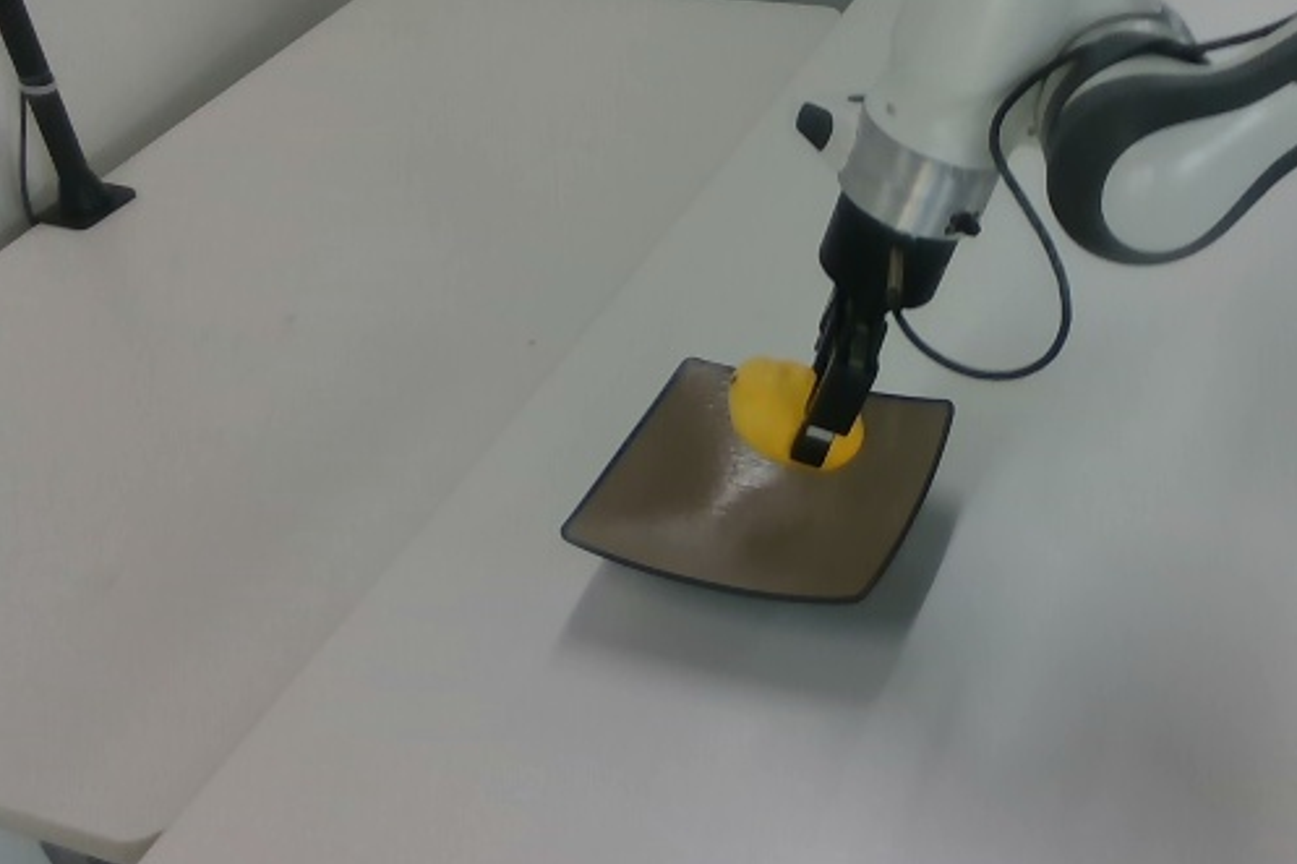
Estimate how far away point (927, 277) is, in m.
0.913
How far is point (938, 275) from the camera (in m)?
0.919
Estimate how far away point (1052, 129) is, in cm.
82.1
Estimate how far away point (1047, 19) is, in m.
0.815
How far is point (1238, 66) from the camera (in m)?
0.769
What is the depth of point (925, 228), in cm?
87.9
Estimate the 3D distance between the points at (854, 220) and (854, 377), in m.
0.089
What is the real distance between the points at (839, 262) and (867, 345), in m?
0.052
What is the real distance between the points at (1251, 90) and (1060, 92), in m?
0.104
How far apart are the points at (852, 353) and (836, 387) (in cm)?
2.2
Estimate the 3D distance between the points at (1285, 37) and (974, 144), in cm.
17.0
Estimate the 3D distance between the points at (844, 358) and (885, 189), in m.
0.101
